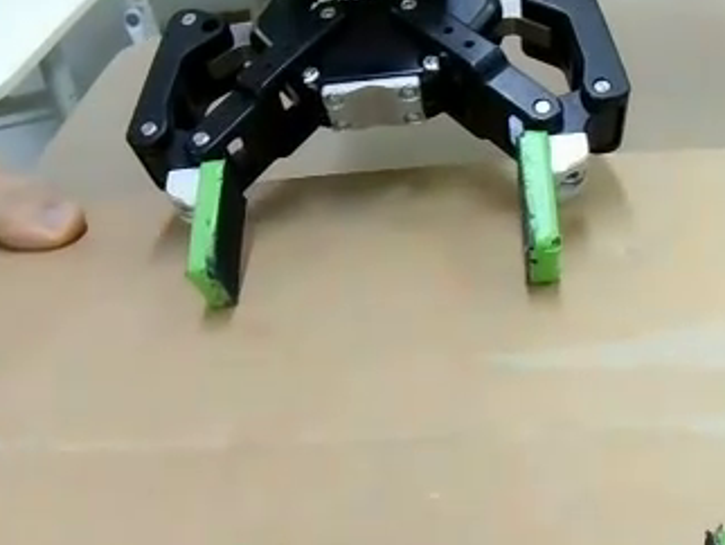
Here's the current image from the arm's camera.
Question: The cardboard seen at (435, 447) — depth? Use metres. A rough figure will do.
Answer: roughly 0.18 m

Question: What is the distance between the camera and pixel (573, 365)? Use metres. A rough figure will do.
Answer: roughly 0.20 m

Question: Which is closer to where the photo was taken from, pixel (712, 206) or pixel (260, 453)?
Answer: pixel (260, 453)

